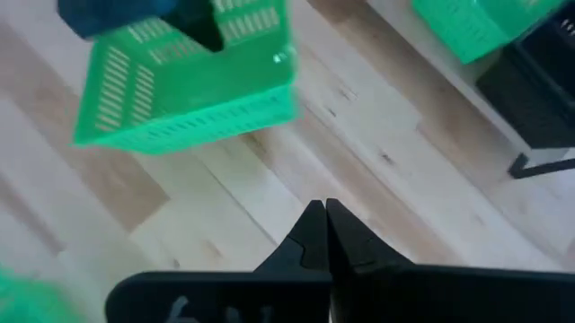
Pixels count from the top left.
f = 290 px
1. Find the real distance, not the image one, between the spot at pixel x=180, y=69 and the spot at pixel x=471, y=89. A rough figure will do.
Approximately 29 centimetres.
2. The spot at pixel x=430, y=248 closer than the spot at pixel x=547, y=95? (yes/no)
No.
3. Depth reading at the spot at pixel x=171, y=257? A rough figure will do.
It's 25 centimetres away.
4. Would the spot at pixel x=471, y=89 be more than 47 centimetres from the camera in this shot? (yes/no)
No.
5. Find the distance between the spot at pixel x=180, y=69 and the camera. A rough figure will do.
Close to 28 centimetres.
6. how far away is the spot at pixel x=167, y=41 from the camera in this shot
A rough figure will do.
The camera is 26 centimetres from the spot at pixel x=167, y=41.
